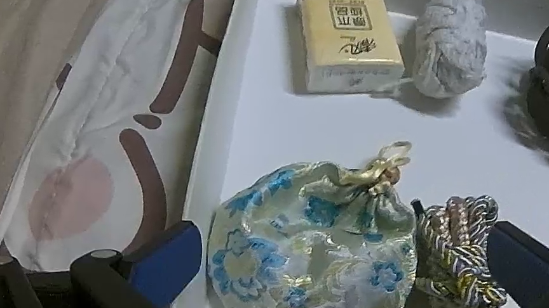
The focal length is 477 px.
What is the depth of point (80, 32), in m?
0.27
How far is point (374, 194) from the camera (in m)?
0.21
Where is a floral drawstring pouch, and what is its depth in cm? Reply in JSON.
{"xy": [307, 263], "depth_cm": 18.8}
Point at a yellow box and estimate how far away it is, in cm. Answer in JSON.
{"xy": [349, 45], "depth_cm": 26.4}
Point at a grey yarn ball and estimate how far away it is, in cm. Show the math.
Position in the image: (446, 40)
Edges: (413, 40), (487, 45)
Size in the image = sqrt((487 - 413)^2 + (45 - 40)^2) = 74 px
Real size: about 4.4 cm
Depth = focal length * real size / size in the image = 477 * 4.4 / 74 = 28.4 cm
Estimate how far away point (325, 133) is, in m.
0.26
